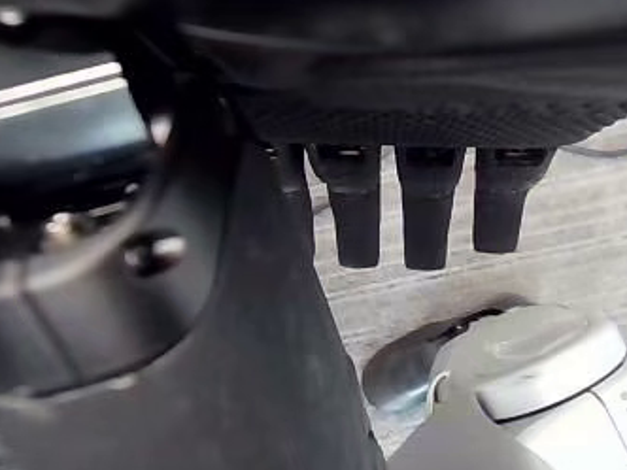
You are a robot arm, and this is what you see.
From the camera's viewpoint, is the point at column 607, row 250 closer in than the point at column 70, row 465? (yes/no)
No
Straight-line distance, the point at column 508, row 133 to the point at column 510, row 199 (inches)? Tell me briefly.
It comes to 2.7 in.
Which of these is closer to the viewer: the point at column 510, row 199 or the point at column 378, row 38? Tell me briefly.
I'd say the point at column 378, row 38.
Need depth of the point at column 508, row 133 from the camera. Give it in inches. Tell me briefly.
Roughly 3.3 in from the viewpoint.
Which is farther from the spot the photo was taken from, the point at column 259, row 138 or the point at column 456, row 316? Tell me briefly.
That would be the point at column 456, row 316.
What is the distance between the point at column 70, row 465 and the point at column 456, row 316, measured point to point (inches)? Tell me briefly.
approx 22.4 in
